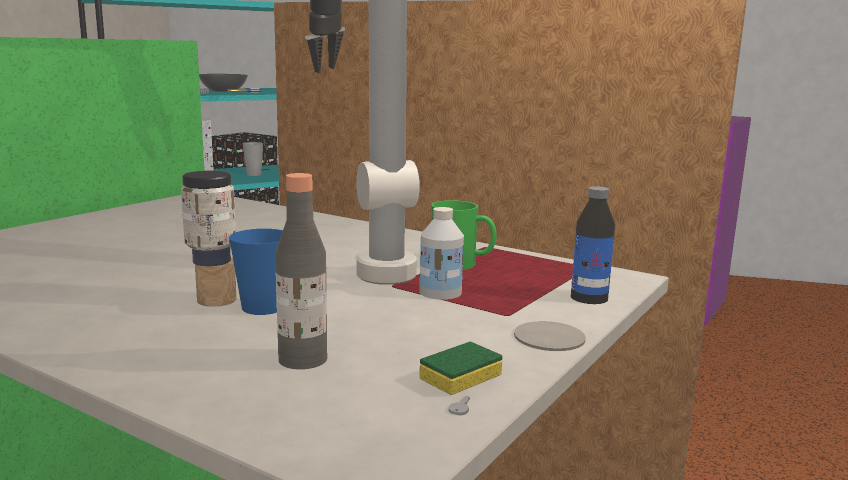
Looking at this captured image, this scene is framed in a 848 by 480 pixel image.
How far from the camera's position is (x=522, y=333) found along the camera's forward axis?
3.262ft

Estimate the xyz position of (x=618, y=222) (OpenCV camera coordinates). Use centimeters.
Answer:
(42.9, -3.9, 161.1)

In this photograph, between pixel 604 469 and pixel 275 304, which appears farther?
pixel 604 469

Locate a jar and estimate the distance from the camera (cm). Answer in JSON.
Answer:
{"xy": [208, 209], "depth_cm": 102.9}

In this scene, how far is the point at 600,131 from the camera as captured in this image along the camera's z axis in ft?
5.220

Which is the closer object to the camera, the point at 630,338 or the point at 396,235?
the point at 396,235

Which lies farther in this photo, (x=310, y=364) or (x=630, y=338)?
(x=630, y=338)

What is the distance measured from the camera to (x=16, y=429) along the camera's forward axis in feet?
5.131

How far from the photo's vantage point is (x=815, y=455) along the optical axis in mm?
2496

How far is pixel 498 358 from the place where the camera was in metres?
0.864

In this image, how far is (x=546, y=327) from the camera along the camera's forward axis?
1.018m

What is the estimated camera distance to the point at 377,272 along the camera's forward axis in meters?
1.181

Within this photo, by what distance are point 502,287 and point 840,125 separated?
12.347 feet

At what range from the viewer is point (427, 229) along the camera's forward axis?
1.122 m

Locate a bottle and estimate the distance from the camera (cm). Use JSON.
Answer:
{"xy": [441, 257], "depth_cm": 110.8}

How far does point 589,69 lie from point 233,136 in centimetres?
313.7

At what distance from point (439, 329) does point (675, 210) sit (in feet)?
2.478

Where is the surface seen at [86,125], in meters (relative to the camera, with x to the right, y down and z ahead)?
(-0.733, -0.249, 1.587)

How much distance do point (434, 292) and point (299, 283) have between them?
12.59 inches
